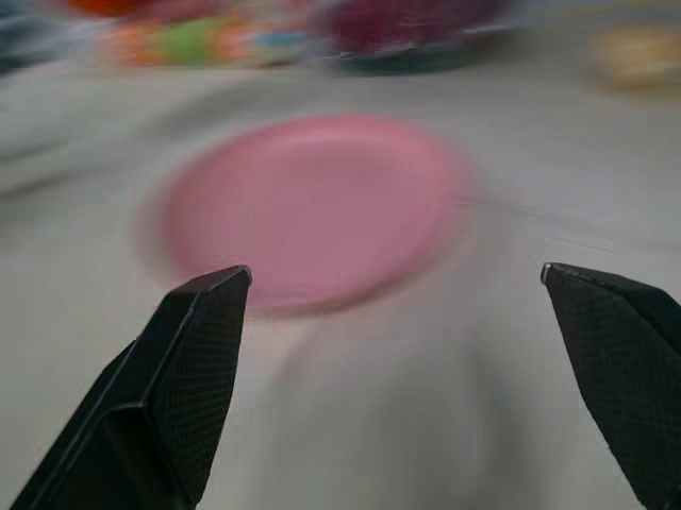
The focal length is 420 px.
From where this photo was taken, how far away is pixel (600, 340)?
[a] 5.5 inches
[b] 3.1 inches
b
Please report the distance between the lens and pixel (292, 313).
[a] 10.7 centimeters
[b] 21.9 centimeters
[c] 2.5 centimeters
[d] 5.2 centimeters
b
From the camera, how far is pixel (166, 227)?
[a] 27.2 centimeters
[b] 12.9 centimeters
a
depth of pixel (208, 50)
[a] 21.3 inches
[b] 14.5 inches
a
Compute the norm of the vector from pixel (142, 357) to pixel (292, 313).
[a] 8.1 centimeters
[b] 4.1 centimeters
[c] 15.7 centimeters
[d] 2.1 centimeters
c
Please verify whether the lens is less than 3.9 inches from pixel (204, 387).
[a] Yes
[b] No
a
